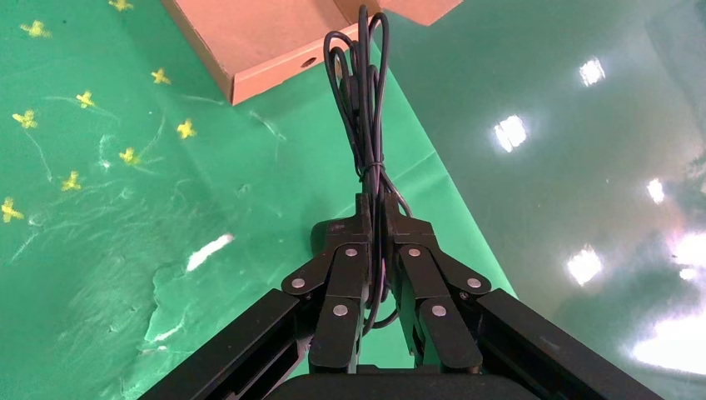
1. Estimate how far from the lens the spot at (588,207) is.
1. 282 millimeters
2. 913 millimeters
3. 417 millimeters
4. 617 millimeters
4.
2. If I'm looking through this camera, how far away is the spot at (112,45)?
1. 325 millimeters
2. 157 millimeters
1.
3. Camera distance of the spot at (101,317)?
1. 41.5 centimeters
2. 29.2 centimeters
2.
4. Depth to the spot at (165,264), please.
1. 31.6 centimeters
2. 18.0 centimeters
1.
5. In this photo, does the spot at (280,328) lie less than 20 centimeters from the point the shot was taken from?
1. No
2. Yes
2.
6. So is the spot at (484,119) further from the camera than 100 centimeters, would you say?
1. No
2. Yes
1.
